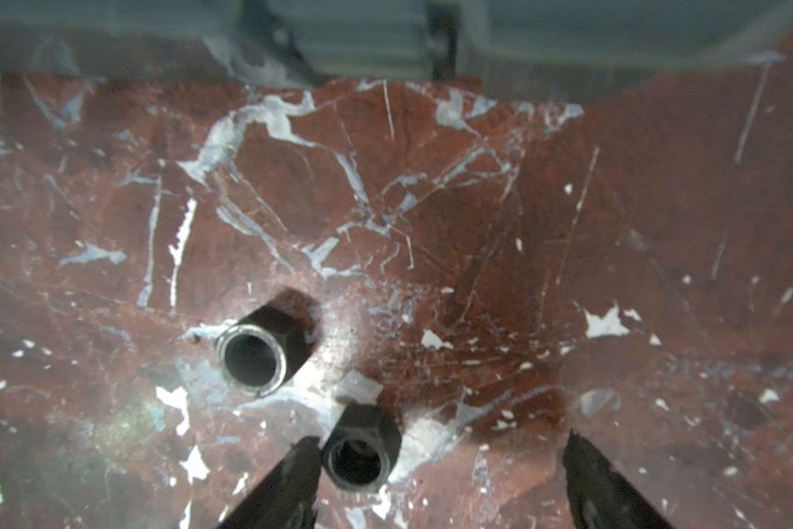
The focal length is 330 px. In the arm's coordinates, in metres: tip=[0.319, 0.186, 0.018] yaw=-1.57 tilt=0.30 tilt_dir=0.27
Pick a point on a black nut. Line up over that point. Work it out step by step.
Black nut: at (362, 447)
Spot straight below the gripper: (438, 428)
Error right in the picture ≈ -0.023 m
Error up in the picture ≈ -0.004 m
Picture right, in the arm's axes = (cos(yaw), sin(yaw)) = (cos(-1.57), sin(-1.57)) = (0.001, -1.000)
Picture up, in the arm's axes = (-sin(yaw), cos(yaw)) = (1.000, 0.001)
Move = error right * picture right + error up * picture up = -0.023 * (0.001, -1.000) + (-0.004) * (1.000, 0.001) = (-0.004, 0.023) m
Target = tip + move = (0.319, 0.186) + (-0.004, 0.023) = (0.315, 0.209) m
Length of the move = sqrt((-0.004)^2 + 0.023^2) = 0.023 m
Lined up before the move (within 0.02 m)? 0.023 >= 0.02, so no
